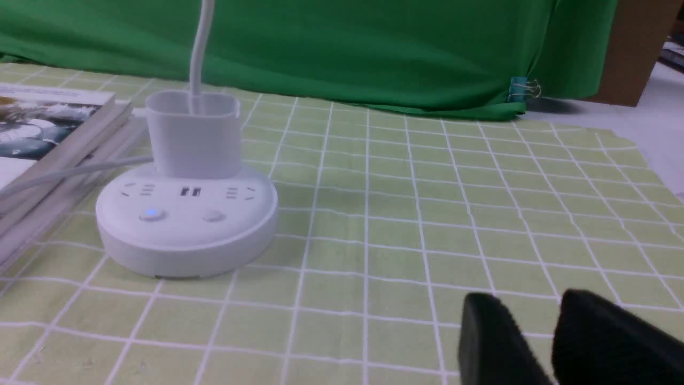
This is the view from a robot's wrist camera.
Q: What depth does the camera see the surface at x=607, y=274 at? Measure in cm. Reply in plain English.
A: The camera's distance to the surface at x=607, y=274 comes out to 40.8 centimetres.
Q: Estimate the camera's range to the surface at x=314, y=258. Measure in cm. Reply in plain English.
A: In this image, the depth of the surface at x=314, y=258 is roughly 38.3 centimetres.
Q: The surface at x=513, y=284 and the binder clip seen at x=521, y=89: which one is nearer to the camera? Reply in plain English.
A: Of the two, the surface at x=513, y=284 and the binder clip seen at x=521, y=89, the one nearest the camera is the surface at x=513, y=284.
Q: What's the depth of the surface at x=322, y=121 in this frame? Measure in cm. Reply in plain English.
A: From the lens, the surface at x=322, y=121 is about 60.7 centimetres away.
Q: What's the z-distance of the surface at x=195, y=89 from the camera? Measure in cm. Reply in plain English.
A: The z-distance from the camera to the surface at x=195, y=89 is 38.8 centimetres.
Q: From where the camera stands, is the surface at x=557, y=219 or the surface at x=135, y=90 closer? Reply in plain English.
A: In the depth comparison of the surface at x=557, y=219 and the surface at x=135, y=90, the closer one is the surface at x=557, y=219.
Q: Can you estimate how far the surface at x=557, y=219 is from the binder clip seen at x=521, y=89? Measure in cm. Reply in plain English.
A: The distance separating the binder clip seen at x=521, y=89 and the surface at x=557, y=219 is roughly 25.0 centimetres.
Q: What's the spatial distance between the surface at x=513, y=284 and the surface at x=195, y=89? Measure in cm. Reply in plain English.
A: distance from the surface at x=513, y=284 to the surface at x=195, y=89 is roughly 29.7 centimetres
